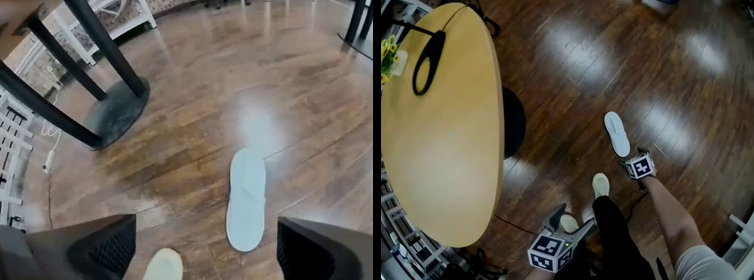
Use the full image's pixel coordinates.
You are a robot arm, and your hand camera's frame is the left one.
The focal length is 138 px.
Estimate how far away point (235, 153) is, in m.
0.486
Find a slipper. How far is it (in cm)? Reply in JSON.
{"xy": [248, 198], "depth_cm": 39.9}
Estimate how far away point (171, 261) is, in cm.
36.0
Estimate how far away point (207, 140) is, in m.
0.531
